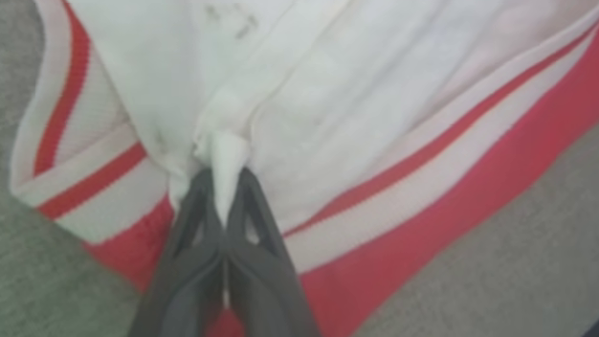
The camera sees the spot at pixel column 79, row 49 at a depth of 9.1 cm.
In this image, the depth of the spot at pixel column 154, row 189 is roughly 9.6 cm.
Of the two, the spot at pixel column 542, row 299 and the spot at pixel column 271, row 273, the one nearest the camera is the spot at pixel column 271, row 273.
